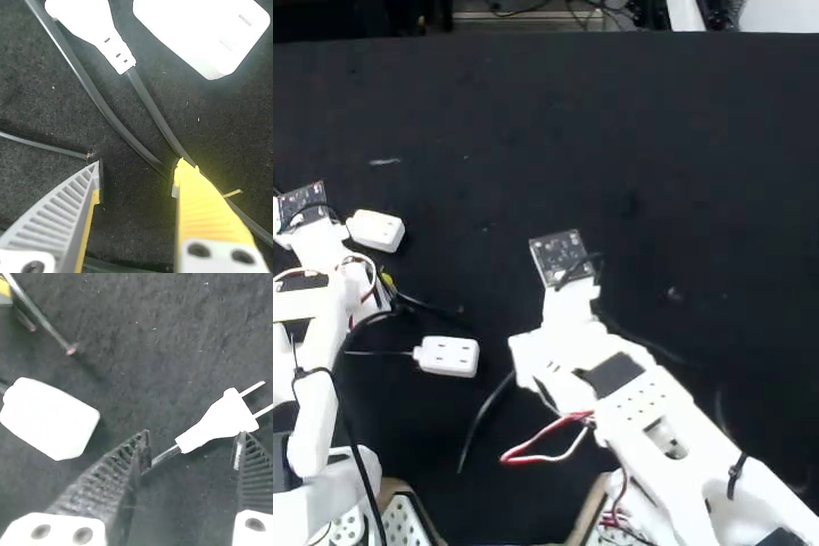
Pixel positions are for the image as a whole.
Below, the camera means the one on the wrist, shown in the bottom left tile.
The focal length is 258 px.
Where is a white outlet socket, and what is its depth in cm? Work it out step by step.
Position in the image: (47, 418)
Endpoints: (23, 440), (53, 387)
Span in pixels = sqrt((53 - 23)^2 + (440 - 387)^2) = 61 px
True span ≈ 3.3 cm
Depth = focal length * true span / span in pixels = 258 * 3.3 / 61 = 14.0 cm
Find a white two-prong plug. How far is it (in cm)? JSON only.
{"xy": [218, 421], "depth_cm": 13.3}
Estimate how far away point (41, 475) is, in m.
0.158
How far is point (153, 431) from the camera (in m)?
0.147
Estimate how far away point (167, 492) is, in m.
0.144
